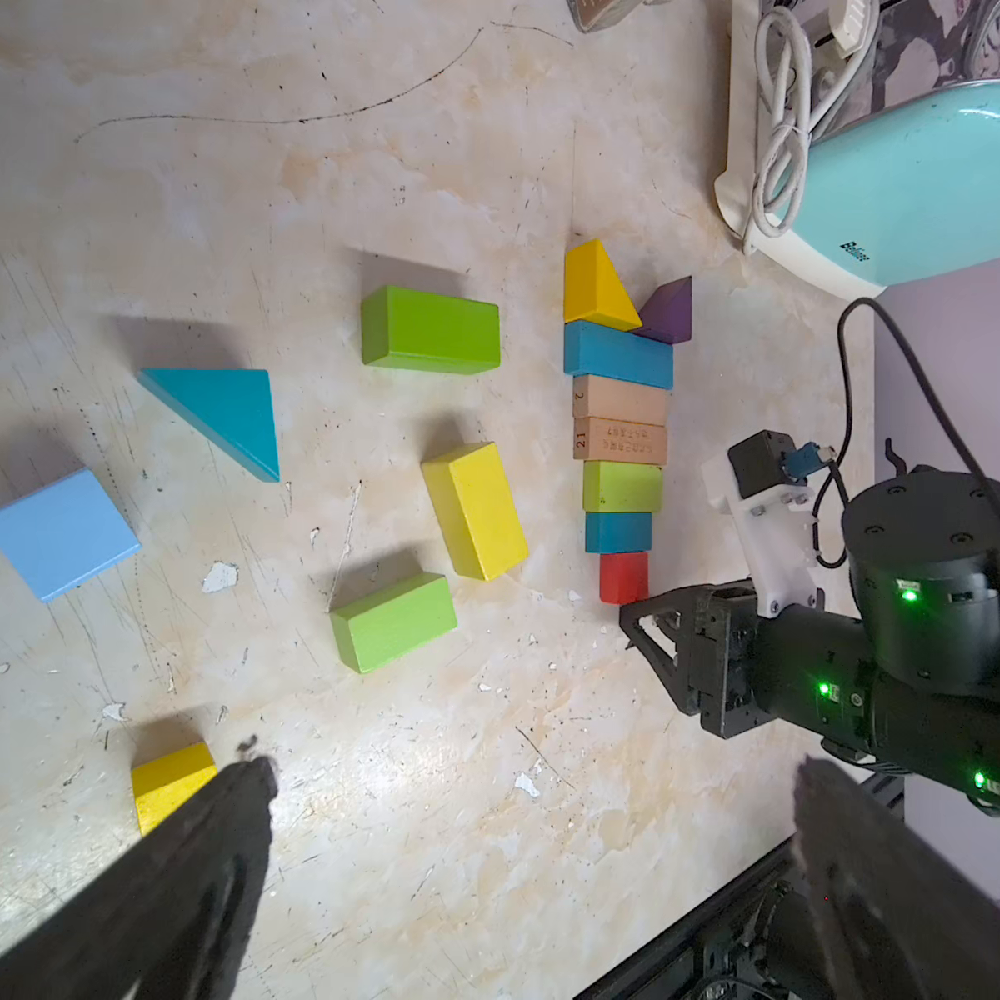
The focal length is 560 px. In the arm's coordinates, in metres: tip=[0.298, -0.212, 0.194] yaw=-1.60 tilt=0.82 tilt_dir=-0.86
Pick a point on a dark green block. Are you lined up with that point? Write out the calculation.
Dark green block: at (425, 331)
Where the gripper would land if lowered straight down: (256, 626)
Error right in the picture ≈ 0.061 m
Error up in the picture ≈ 0.122 m
Picture right, in the arm's axes = (cos(yaw), sin(yaw)) = (cos(-1.60), sin(-1.60)) = (-0.029, -1.000)
Picture up, in the arm's axes = (-sin(yaw), cos(yaw)) = (1.000, -0.029)
Move = error right × picture right + error up × picture up = 0.061 × (-0.029, -1.000) + 0.122 × (1.000, -0.029) = (0.120, -0.065) m
Goal = tip + move = (0.298, -0.212) + (0.120, -0.065) = (0.418, -0.277) m
Distance to move = √(0.120² + (-0.065)²) = 0.136 m
Lined up (within 0.02 m)? 0.136 ≥ 0.02, so no
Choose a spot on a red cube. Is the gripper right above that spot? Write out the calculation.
Red cube: at (625, 567)
Where the gripper would land if lowered straight down: (256, 626)
Error right in the picture ≈ 0.216 m
Error up in the picture ≈ 0.010 m
Picture right, in the arm's axes = (cos(yaw), sin(yaw)) = (cos(-1.60), sin(-1.60)) = (-0.029, -1.000)
Picture up, in the arm's axes = (-sin(yaw), cos(yaw)) = (1.000, -0.029)
Move = error right × picture right + error up × picture up = 0.216 × (-0.029, -1.000) + 0.010 × (1.000, -0.029) = (0.004, -0.216) m
Goal = tip + move = (0.298, -0.212) + (0.004, -0.216) = (0.302, -0.428) m
Distance to move = √(0.004² + (-0.216)²) = 0.216 m
Lined up (within 0.02 m)? 0.216 ≥ 0.02, so no
